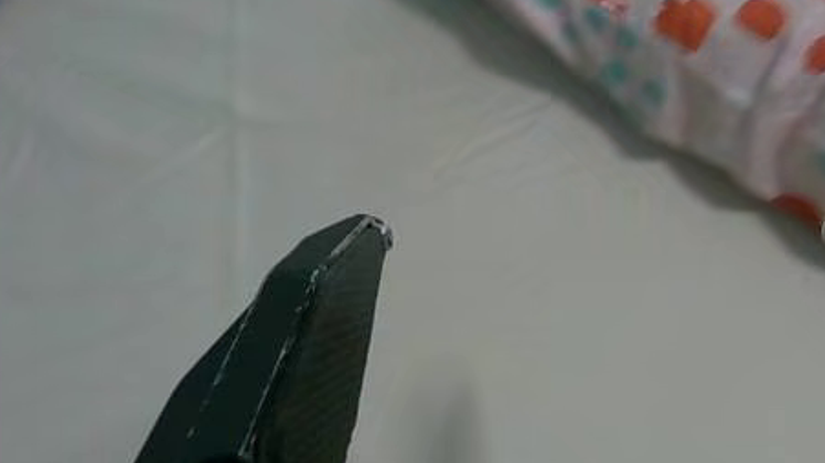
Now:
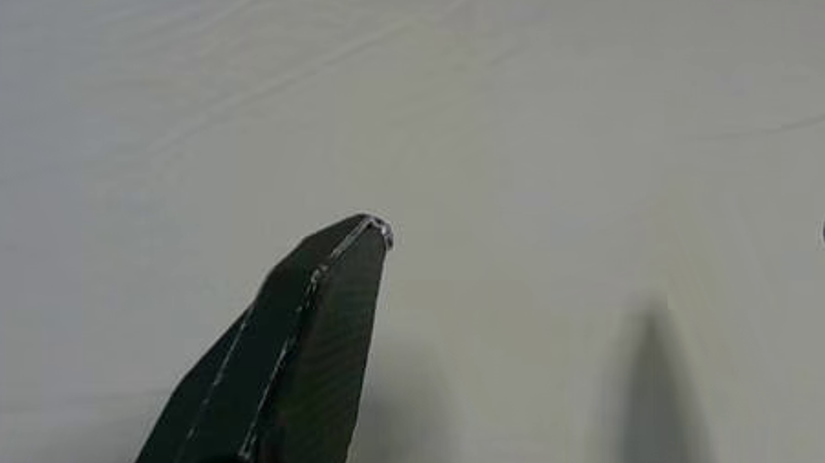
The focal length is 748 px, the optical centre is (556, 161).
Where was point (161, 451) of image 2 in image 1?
on the gripper
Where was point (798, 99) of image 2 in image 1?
out of view
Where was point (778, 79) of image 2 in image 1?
out of view
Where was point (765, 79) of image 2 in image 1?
out of view
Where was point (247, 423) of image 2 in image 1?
on the gripper
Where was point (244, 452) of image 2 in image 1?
on the gripper
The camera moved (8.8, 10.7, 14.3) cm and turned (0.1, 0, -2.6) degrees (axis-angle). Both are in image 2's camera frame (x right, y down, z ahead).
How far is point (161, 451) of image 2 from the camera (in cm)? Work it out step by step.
In image 1: it moves with the camera, so can't triangulate
Depth by eye ~ 6.6 cm
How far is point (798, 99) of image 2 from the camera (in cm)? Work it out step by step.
In image 1: out of view, so can't triangulate
Depth by eye ~ 19.7 cm
